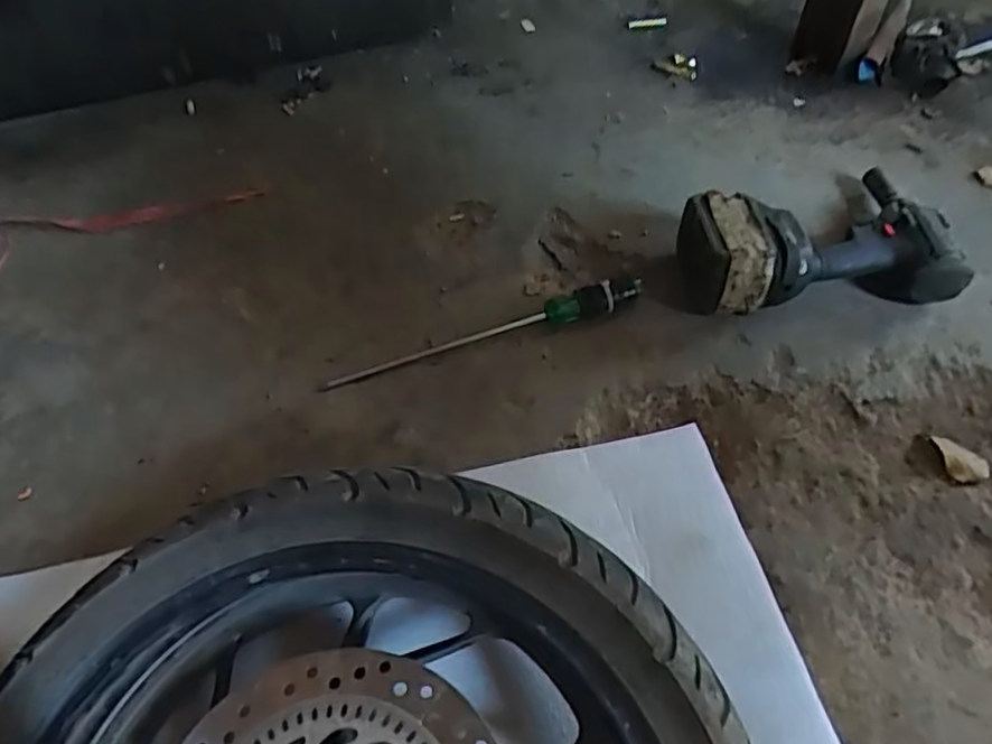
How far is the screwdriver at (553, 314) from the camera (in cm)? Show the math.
Edges: (322, 391), (641, 285)
Real size across the view ≈ 33.9 cm
Size in the image = √((641 − 322)² + (391 − 285)²) = 336 px
Focal length ≈ 720 px
Distance from the camera = focal length × real size / size in the image = 720 × 33.9 / 336 = 72.6 cm
